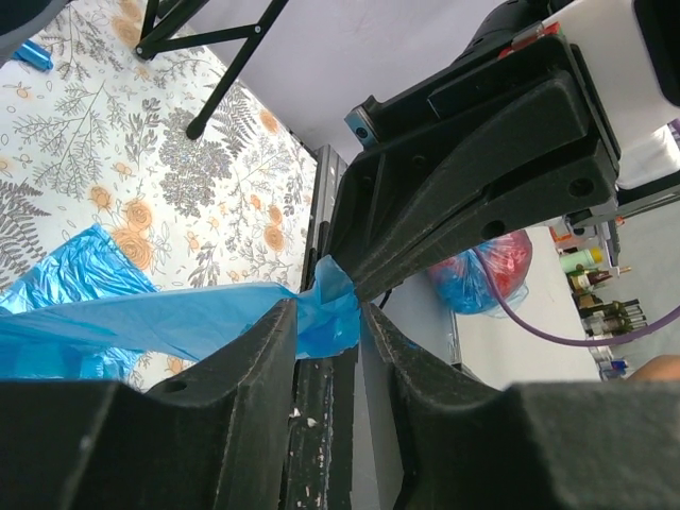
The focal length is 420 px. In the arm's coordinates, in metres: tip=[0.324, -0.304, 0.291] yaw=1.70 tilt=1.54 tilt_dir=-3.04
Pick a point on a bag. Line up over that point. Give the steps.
Bag: at (324, 312)
Going straight down, the gripper lands at: (23, 430)
Offset right in the picture ≈ 0.008 m
Offset up in the picture ≈ 0.005 m
Picture right, in the arm's axes = (cos(yaw), sin(yaw)) = (cos(1.70), sin(1.70)) = (-0.129, 0.992)
Picture up, in the arm's axes = (-sin(yaw), cos(yaw)) = (-0.992, -0.129)
Move = offset right × picture right + offset up × picture up = 0.008 × (-0.129, 0.992) + 0.005 × (-0.992, -0.129) = (-0.006, 0.007) m
New position = tip + move = (0.324, -0.304) + (-0.006, 0.007) = (0.318, -0.297) m
Length of the move = √((-0.006)² + 0.007²) = 0.009 m
Lined up before moving (within 0.02 m)? 0.009 < 0.02, so yes
